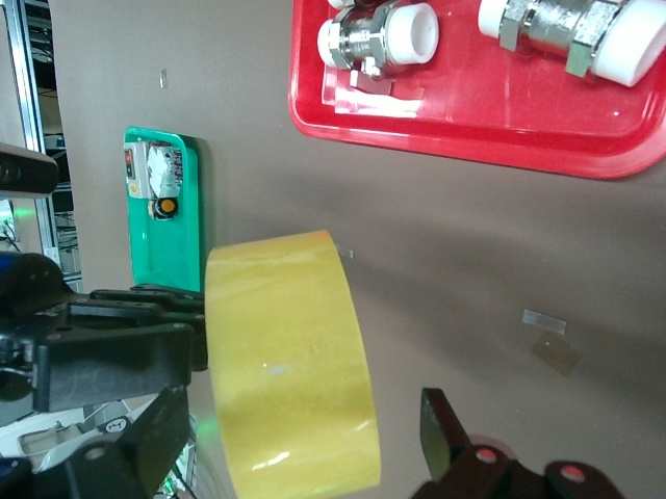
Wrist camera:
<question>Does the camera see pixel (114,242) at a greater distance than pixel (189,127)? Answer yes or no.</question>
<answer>yes</answer>
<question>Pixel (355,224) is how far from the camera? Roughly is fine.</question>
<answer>approx. 42 centimetres</answer>
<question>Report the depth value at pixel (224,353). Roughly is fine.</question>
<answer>approx. 17 centimetres</answer>
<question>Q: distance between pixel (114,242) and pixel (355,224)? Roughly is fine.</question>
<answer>approx. 82 centimetres</answer>
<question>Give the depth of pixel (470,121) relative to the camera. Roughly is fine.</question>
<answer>approx. 32 centimetres</answer>
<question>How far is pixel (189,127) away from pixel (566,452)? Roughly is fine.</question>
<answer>approx. 64 centimetres</answer>
